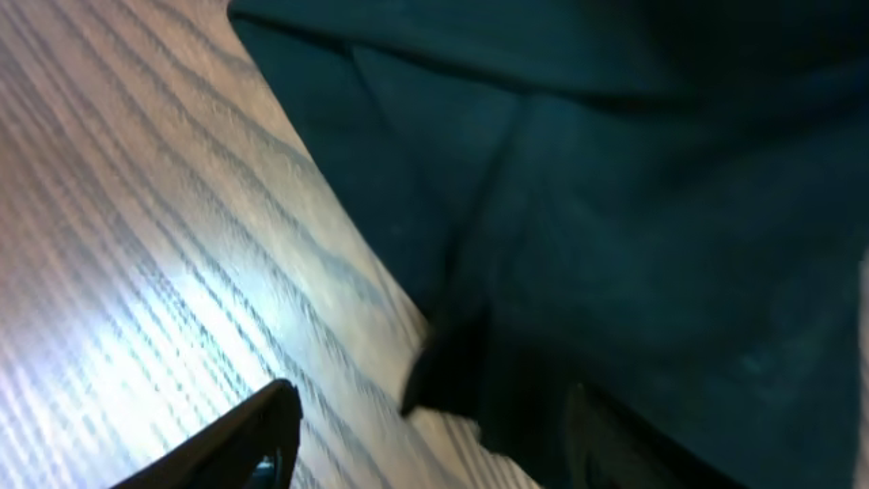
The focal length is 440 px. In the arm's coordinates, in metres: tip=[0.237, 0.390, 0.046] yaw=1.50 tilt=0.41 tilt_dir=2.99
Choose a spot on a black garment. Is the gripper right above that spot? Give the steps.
Black garment: at (589, 155)
Where the gripper would land: (425, 343)
Error right in the picture ~ 0.055 m
Error up in the picture ~ 0.063 m
Picture right, in the arm's axes = (cos(yaw), sin(yaw)) = (cos(1.50), sin(1.50)) = (0.071, 0.997)
Picture up, in the arm's axes = (-sin(yaw), cos(yaw)) = (-0.997, 0.071)
Move = error right * picture right + error up * picture up = 0.055 * (0.071, 0.997) + 0.063 * (-0.997, 0.071) = (-0.059, 0.059) m
New position = tip + move = (0.237, 0.390) + (-0.059, 0.059) = (0.178, 0.449) m
Length of the move = sqrt((-0.059)**2 + 0.059**2) = 0.083 m
Lined up (within 0.02 m)? 0.083 >= 0.02, so no
